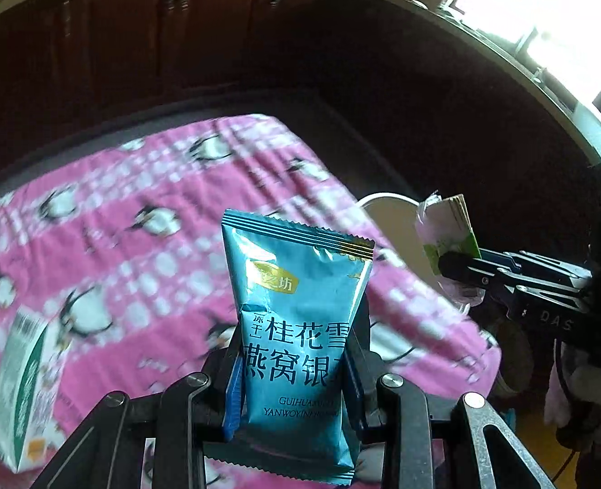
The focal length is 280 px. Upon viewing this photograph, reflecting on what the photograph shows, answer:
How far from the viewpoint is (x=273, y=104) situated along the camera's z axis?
4.486ft

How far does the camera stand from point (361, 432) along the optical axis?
63 mm

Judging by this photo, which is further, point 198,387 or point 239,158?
point 239,158

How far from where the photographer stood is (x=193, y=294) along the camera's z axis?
0.218 m

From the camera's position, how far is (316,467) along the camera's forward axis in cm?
8.0

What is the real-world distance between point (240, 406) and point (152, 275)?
174mm

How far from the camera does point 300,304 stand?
0.324 ft

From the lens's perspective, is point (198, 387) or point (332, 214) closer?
point (198, 387)

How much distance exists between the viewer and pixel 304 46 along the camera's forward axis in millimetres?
1187

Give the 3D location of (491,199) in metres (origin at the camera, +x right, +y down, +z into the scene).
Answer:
(0.739, -0.185, 0.891)

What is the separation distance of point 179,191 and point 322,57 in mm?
1430

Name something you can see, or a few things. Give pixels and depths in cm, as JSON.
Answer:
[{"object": "blue sachet", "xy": [298, 342], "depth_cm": 9.4}]

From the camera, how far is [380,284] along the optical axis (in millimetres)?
257

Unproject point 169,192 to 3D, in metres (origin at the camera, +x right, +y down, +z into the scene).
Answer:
(-0.135, -0.055, 0.265)

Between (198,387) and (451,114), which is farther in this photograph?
(451,114)

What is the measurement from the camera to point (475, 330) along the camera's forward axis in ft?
0.763

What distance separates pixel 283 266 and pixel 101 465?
88 mm

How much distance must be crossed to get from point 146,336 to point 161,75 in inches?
46.48
